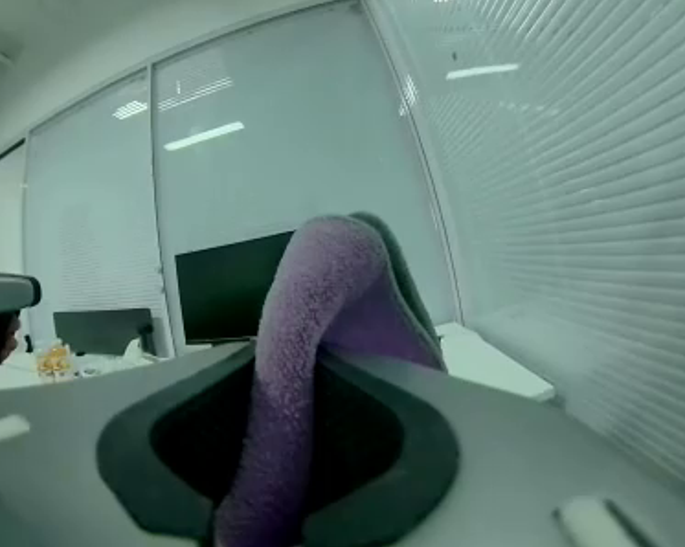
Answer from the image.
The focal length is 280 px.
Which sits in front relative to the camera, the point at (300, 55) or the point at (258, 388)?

The point at (258, 388).

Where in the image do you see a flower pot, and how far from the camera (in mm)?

Can't see any flower pot.

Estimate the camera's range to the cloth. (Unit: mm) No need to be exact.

97 mm.

